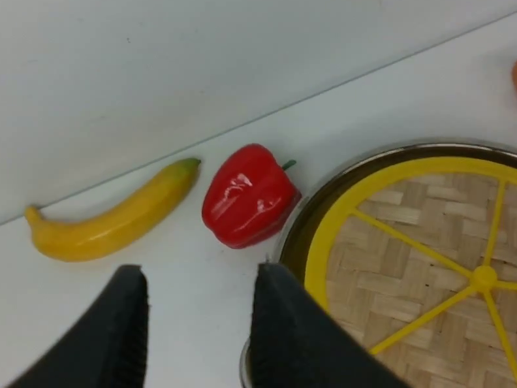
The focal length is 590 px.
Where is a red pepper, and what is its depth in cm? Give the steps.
Position in the image: (252, 197)
Endpoints: (212, 230), (283, 168)
Size in the image = sqrt((283 - 212)^2 + (230 - 168)^2) = 94 px
Actual size ≈ 8.4 cm
Distance = focal length * actual size / size in the image = 590 * 8.4 / 94 = 52.7 cm
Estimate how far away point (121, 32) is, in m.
0.474
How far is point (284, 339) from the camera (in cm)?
8.9
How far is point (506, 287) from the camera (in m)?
0.382
